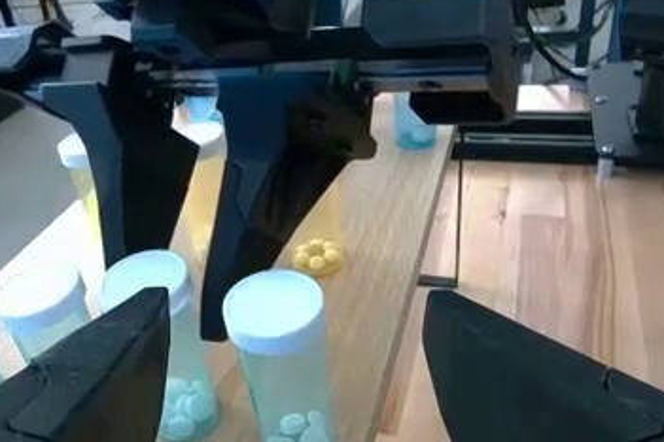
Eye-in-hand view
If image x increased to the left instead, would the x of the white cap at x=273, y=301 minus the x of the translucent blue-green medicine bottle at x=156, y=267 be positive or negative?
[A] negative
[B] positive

A

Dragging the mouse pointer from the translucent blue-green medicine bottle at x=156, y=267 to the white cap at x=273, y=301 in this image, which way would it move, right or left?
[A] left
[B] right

B

